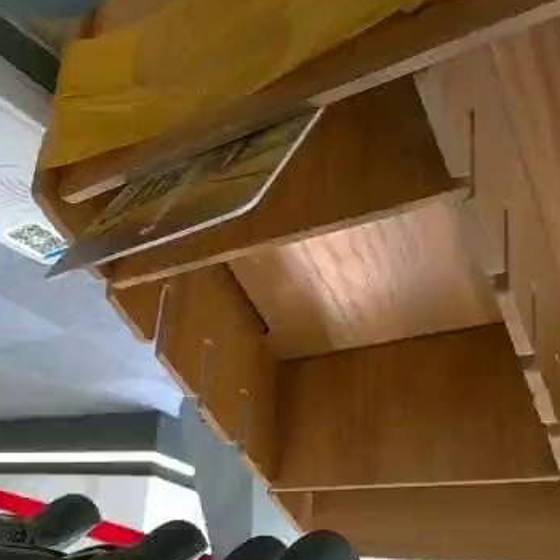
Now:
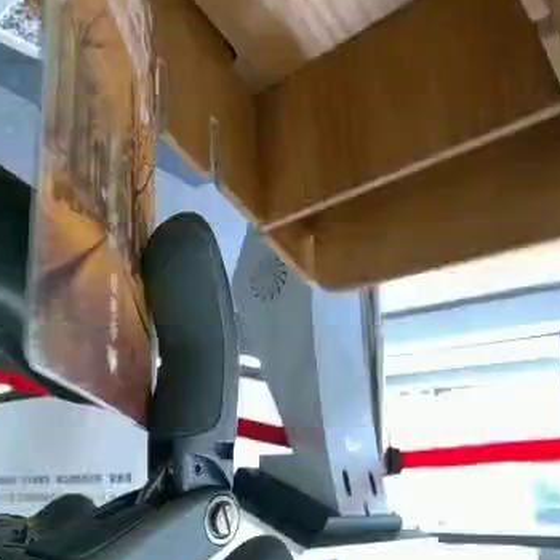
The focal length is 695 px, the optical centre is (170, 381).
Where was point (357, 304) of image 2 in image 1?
hidden
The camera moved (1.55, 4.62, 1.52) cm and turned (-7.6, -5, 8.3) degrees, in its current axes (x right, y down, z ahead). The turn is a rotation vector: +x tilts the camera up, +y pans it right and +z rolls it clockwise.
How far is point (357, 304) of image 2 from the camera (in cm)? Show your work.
In image 1: hidden, so can't triangulate
Estimated depth: about 145.9 cm
